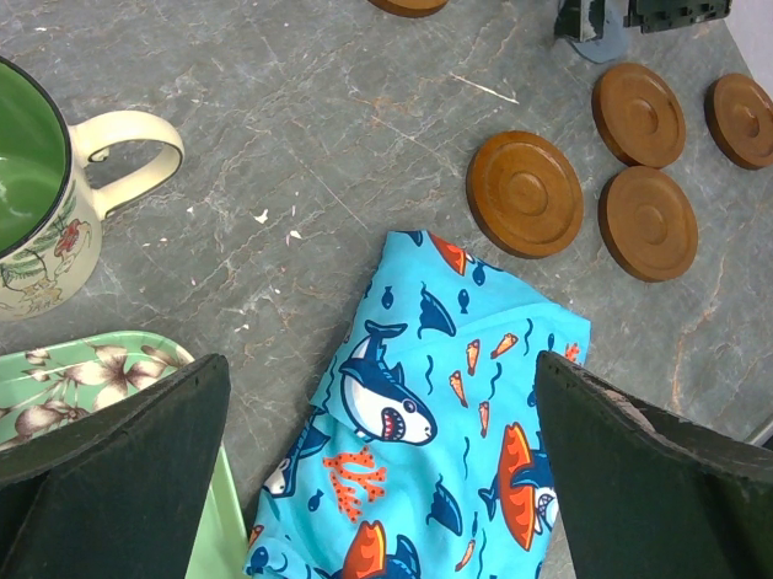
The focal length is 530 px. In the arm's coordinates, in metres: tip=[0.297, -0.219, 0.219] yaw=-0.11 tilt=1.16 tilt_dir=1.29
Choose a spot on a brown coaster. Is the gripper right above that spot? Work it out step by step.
Brown coaster: pixel (524, 183)
Spot straight below the gripper: (267, 402)
Gap right in the picture ≈ 0.202 m
Gap up in the picture ≈ 0.179 m
Picture right, in the arm's axes = (cos(yaw), sin(yaw)) = (cos(-0.11), sin(-0.11)) = (0.994, -0.110)
Picture up, in the arm's axes = (-sin(yaw), cos(yaw)) = (0.110, 0.994)
Move = gap right × picture right + gap up × picture up = 0.202 × (0.994, -0.110) + 0.179 × (0.110, 0.994) = (0.220, 0.156) m
Goal = tip + move = (0.297, -0.219) + (0.220, 0.156) = (0.517, -0.063) m
Distance to move = √(0.220² + 0.156²) = 0.270 m
Lined up (within 0.02 m)? 0.270 ≥ 0.02, so no
